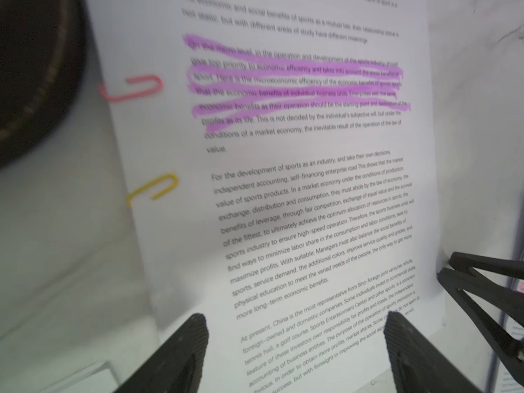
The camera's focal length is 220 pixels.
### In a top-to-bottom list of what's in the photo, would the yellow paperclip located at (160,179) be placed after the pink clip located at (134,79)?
Yes

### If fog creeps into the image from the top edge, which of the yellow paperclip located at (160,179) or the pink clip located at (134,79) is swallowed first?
The pink clip

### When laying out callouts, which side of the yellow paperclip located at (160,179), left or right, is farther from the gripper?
Left

